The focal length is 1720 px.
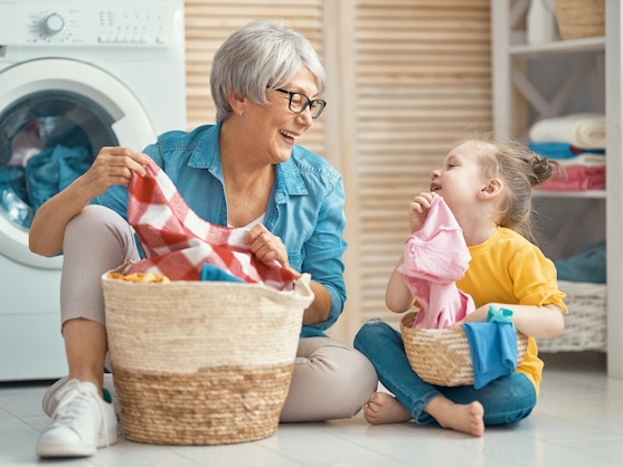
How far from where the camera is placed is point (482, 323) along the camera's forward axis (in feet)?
9.84

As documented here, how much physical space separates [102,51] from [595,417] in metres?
1.49

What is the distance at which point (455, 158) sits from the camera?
3.38m

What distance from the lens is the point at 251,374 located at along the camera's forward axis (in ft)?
9.35

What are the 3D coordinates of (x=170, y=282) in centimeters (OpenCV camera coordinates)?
(-23, 8, 280)

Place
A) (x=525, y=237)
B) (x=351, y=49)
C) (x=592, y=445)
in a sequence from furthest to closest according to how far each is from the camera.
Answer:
1. (x=351, y=49)
2. (x=525, y=237)
3. (x=592, y=445)

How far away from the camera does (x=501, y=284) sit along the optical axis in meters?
3.31

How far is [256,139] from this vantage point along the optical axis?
10.8 feet

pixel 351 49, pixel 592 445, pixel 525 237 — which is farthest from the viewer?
pixel 351 49

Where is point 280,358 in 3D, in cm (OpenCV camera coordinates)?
(-5, 21, 291)

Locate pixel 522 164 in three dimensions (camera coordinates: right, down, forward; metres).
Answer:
(0.42, -0.14, 3.39)

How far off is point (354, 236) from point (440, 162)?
0.35m

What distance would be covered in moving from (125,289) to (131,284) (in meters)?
0.02

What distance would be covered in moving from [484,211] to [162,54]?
111 cm

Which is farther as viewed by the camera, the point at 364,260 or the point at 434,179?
the point at 364,260

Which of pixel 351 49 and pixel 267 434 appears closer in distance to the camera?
pixel 267 434

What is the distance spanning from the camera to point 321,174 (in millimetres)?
3466

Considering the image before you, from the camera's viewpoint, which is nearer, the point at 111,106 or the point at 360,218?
the point at 111,106

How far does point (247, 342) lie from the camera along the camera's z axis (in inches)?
111

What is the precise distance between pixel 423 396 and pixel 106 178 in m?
0.71

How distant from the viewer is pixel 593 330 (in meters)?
4.21

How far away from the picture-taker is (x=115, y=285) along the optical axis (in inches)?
110

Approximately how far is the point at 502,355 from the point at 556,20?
181 centimetres
